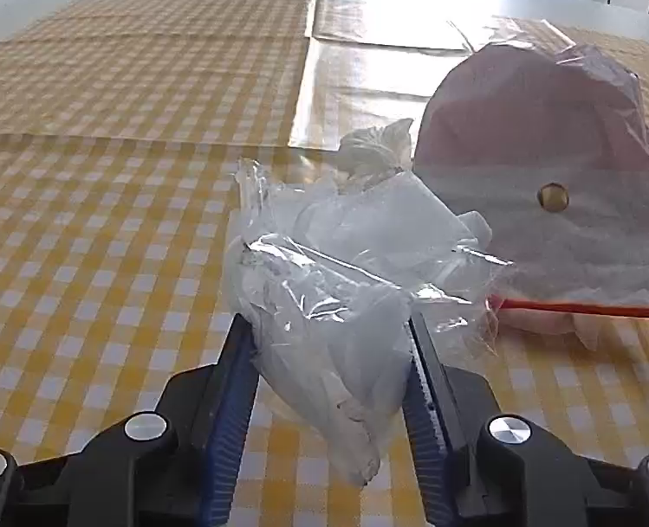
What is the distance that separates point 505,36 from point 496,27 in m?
0.043

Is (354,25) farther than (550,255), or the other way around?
(354,25)

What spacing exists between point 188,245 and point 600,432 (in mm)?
212

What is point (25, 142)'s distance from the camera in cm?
34.3

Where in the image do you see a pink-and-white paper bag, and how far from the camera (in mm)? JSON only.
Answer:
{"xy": [554, 193], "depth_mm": 228}

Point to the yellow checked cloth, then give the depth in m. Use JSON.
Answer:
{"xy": [16, 236], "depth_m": 0.261}

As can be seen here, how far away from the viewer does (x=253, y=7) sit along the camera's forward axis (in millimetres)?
665

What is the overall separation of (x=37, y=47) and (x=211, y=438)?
613 millimetres

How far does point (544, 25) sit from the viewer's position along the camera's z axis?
72.7cm

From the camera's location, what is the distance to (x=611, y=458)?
179 mm

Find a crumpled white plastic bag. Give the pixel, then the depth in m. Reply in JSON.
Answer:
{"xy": [337, 323], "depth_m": 0.106}

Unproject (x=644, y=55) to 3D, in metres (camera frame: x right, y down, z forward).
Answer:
(0.498, -0.307, 0.671)

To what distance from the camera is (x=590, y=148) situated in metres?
0.224

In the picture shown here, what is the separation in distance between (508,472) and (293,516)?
0.357ft

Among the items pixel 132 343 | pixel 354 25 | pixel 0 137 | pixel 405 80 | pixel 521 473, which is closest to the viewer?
pixel 521 473

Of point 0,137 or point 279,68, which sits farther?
point 279,68

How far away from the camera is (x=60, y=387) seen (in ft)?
0.631

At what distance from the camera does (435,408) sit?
0.090m

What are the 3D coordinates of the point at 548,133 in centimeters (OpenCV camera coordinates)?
(10.7, -6.0, 23.2)

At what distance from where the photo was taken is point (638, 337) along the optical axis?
0.755 ft
